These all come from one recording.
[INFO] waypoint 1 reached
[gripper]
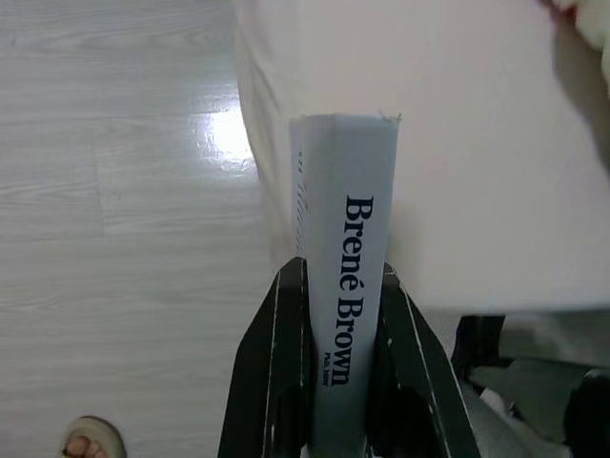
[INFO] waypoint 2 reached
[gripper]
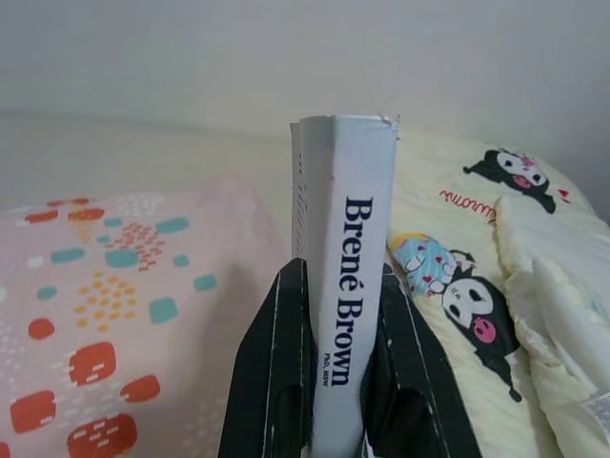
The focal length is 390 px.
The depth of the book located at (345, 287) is 0.07 m.
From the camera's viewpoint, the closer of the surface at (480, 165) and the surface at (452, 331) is the surface at (452, 331).
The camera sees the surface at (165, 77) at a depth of 0.81 m.
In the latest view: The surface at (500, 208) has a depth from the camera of 0.81 m.
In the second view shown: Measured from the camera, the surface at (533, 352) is 0.55 m away.
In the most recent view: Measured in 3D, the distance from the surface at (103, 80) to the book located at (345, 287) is 0.92 m.
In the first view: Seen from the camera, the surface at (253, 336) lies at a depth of 0.07 m.
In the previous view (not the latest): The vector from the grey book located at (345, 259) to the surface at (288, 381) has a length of 0.02 m.
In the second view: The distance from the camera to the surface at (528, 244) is 0.69 m.
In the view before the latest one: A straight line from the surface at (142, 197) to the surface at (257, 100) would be 0.42 m long.
